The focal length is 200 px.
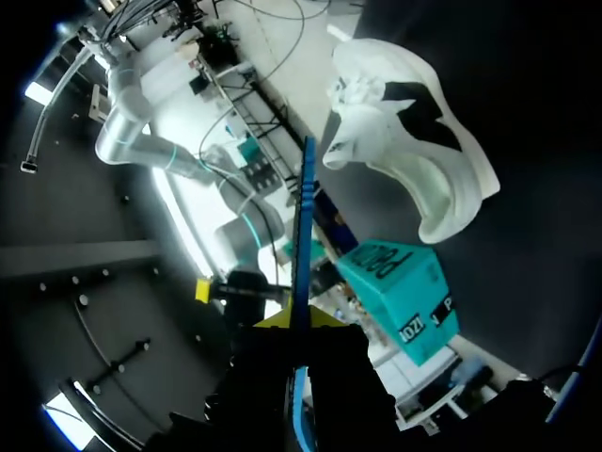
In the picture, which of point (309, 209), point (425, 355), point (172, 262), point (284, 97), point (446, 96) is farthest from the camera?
point (172, 262)

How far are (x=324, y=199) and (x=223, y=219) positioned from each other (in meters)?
1.67

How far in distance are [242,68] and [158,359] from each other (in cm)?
457.6

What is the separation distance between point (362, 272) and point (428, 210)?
12.91 inches

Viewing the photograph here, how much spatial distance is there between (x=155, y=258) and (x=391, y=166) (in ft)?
11.10

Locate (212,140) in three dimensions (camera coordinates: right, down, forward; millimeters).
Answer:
(-1558, -1567, 2950)

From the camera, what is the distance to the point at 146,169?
8.978 ft

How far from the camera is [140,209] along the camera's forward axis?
2.75 meters

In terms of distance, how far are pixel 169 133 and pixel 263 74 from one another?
216.6cm

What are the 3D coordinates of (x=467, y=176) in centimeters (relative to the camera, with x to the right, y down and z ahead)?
(16.6, -5.5, 14.3)

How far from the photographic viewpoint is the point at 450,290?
0.36 metres

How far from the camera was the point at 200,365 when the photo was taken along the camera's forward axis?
7.179 ft

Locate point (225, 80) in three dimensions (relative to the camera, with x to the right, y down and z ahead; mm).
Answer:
(-1513, -2975, 2882)

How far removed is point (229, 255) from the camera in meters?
0.41

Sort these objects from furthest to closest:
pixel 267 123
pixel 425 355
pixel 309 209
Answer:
pixel 267 123 > pixel 425 355 > pixel 309 209

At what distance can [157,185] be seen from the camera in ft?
8.96

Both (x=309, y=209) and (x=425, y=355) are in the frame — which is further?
(x=425, y=355)

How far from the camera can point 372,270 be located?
47.0 cm

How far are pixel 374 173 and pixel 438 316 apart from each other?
0.38m

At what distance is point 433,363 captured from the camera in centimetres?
189.7

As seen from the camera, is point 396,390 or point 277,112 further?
point 277,112

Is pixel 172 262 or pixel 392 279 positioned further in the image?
pixel 172 262

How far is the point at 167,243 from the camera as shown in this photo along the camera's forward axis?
2.83 meters
